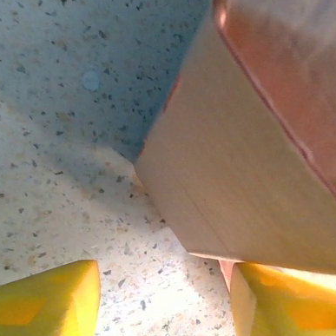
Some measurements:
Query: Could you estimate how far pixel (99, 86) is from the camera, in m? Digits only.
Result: 0.134
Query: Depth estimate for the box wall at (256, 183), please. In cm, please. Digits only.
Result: 6.4
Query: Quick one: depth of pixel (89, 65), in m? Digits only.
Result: 0.132
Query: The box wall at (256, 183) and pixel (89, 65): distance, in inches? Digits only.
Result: 3.7
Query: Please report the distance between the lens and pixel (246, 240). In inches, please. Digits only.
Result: 3.1
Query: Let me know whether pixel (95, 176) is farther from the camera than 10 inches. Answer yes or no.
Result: No.
